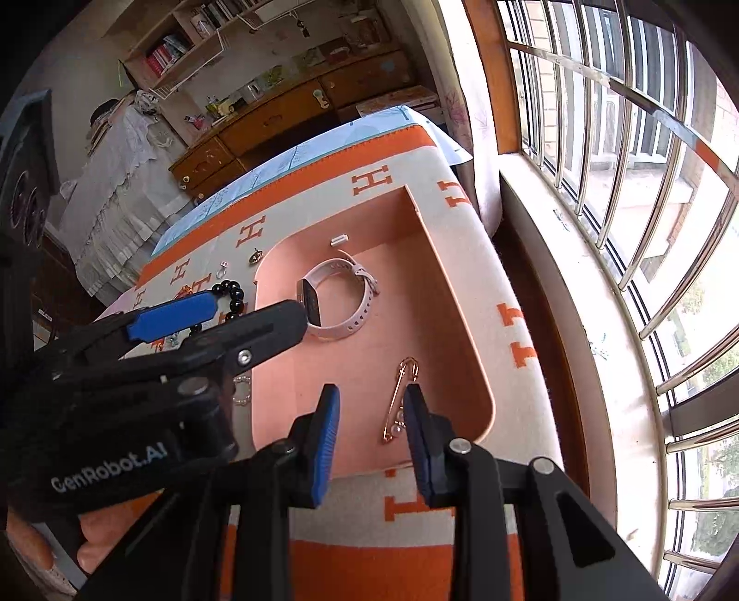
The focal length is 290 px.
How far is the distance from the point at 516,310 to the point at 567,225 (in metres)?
0.61

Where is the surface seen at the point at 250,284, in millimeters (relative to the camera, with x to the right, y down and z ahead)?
(-132, -38, 289)

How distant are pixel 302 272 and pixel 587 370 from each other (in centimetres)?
57.4

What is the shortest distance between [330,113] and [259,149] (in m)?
0.39

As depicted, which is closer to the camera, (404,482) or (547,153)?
(404,482)

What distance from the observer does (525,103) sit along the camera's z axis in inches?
22.63

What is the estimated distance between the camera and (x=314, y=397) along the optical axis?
7.52 inches

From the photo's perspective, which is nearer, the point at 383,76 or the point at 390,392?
the point at 390,392

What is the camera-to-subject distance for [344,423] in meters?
0.17

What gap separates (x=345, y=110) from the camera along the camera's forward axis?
882mm

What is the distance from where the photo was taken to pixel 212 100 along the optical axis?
1.07 m

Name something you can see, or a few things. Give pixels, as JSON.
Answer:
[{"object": "gold pin", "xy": [400, 398]}]

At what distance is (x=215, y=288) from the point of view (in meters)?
0.29

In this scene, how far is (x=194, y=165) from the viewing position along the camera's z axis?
99.7 centimetres

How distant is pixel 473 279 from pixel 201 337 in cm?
17.4

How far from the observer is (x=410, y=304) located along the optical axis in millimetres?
199

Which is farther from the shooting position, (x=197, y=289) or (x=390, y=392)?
(x=197, y=289)

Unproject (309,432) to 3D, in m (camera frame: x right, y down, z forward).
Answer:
(-0.020, 0.037, 0.087)
